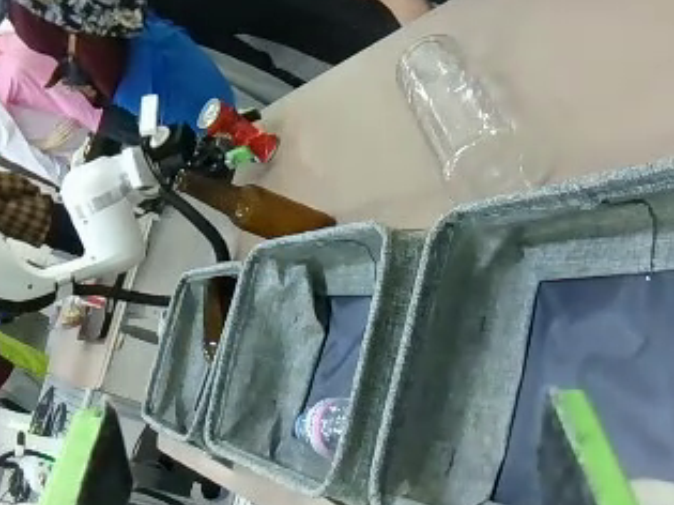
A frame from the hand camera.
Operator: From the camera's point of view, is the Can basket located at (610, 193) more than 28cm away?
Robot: yes
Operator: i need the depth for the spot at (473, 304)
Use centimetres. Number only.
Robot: 57.3
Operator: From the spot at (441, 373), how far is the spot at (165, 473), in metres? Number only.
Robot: 2.514
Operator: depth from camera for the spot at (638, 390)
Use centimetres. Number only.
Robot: 44.5
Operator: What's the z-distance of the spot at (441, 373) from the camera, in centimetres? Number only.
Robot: 55.9
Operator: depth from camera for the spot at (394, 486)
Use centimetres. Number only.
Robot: 52.7
